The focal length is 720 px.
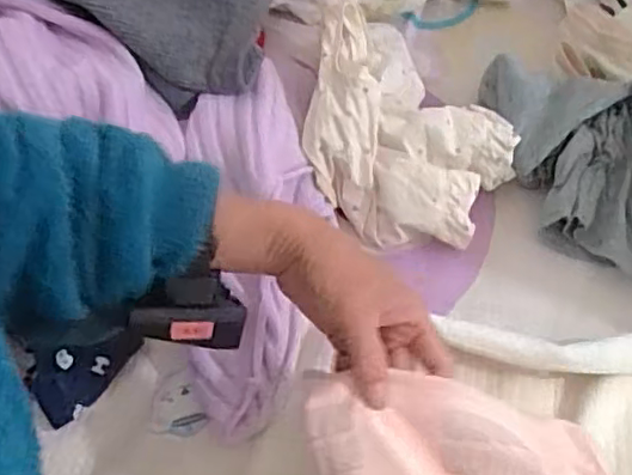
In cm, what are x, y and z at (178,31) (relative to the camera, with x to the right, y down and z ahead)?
(-10.8, -16.4, 57.8)

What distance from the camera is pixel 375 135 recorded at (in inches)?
22.41

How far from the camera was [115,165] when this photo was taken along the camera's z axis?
1.319 feet

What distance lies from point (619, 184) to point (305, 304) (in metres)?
0.278

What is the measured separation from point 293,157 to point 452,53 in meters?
0.227

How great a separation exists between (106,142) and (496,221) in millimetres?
318

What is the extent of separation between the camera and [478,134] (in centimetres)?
56.6

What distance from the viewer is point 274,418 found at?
526 millimetres

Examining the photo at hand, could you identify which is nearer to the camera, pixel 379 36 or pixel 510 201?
pixel 510 201

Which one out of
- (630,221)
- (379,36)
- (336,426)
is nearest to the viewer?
(336,426)

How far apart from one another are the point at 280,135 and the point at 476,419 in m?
0.268

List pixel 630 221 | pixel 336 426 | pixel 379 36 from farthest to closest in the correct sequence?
1. pixel 379 36
2. pixel 630 221
3. pixel 336 426

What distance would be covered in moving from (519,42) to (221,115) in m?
0.291

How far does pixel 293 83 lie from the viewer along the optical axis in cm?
69.5

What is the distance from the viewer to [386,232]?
57.4 cm

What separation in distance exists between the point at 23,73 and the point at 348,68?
241 millimetres

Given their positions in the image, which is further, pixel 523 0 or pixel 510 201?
pixel 523 0

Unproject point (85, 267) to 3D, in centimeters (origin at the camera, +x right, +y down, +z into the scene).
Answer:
(-12.3, 1.5, 40.4)

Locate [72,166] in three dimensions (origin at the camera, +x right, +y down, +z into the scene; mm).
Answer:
(-127, -38, 393)

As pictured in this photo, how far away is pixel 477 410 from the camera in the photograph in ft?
1.394

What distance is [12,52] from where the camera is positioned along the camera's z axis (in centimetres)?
54.9

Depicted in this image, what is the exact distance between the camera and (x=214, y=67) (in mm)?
570

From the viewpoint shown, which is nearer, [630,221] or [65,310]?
[65,310]
